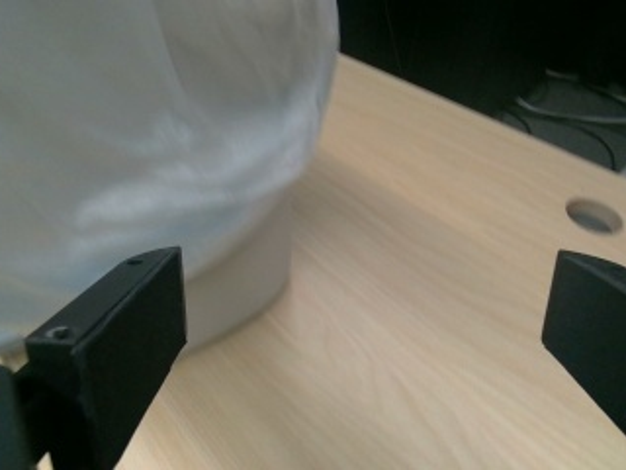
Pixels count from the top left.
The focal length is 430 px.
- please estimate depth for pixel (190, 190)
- 7 in.
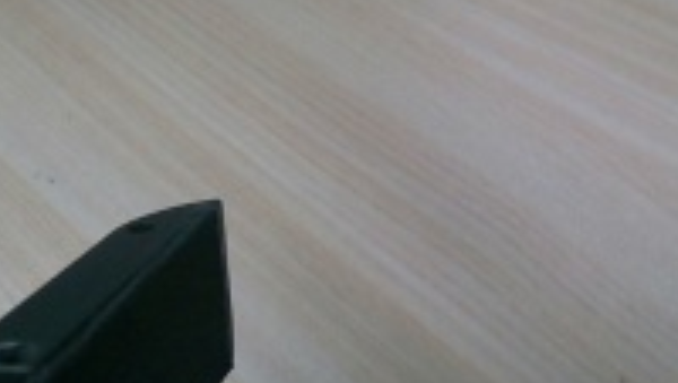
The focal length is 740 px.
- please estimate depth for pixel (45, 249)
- 6 in.
